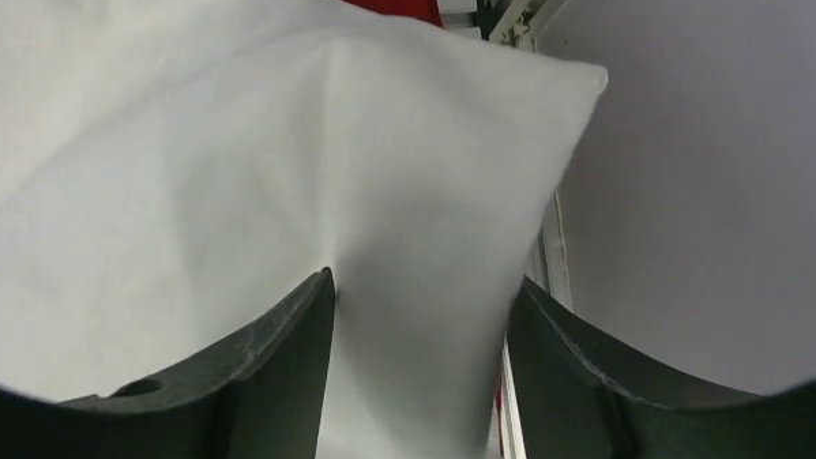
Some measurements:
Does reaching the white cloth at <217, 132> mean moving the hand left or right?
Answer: For the white cloth at <217, 132>, it's left.
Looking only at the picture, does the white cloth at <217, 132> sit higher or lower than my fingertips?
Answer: The white cloth at <217, 132> is higher in the picture.
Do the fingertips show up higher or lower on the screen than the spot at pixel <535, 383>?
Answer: In the frame, the fingertips appear higher than the spot at pixel <535, 383>.
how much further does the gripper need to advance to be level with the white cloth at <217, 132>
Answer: Approximately 6.2 centimeters.
